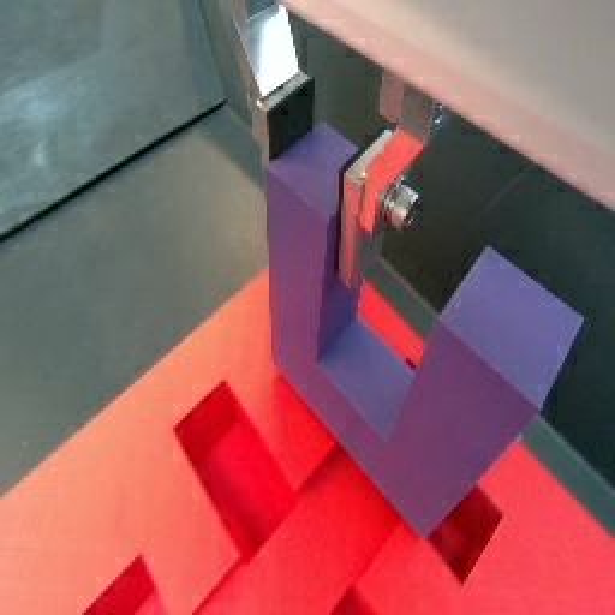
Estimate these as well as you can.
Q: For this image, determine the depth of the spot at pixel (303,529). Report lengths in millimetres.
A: Roughly 184 mm.
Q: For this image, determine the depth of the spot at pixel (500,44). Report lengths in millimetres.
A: Roughly 62 mm.
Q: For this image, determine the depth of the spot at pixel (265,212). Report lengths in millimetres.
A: Roughly 345 mm.
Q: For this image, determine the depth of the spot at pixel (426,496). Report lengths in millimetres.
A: Roughly 152 mm.
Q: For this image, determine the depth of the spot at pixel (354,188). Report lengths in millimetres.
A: Roughly 113 mm.
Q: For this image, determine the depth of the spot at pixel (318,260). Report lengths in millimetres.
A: Roughly 136 mm.
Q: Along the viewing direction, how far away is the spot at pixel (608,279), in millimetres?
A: I'd estimate 207 mm.
